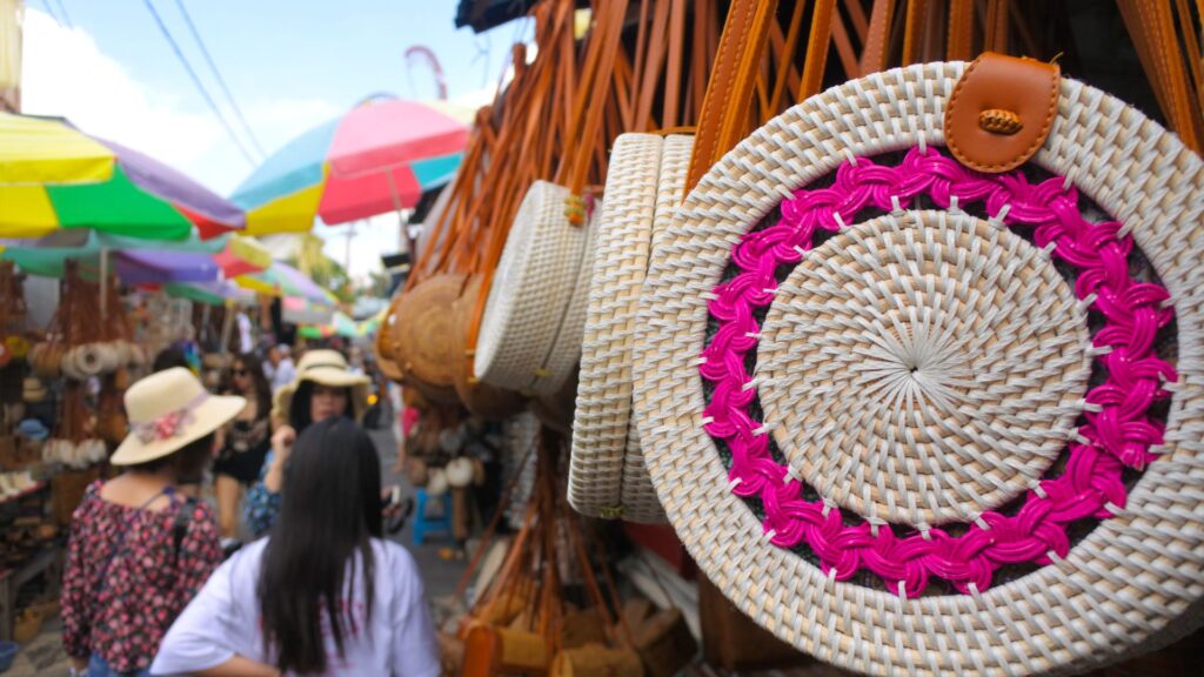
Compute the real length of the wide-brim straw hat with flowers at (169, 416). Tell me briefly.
0.38 m.
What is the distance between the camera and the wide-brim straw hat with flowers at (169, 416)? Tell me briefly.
Approximately 2.36 m.
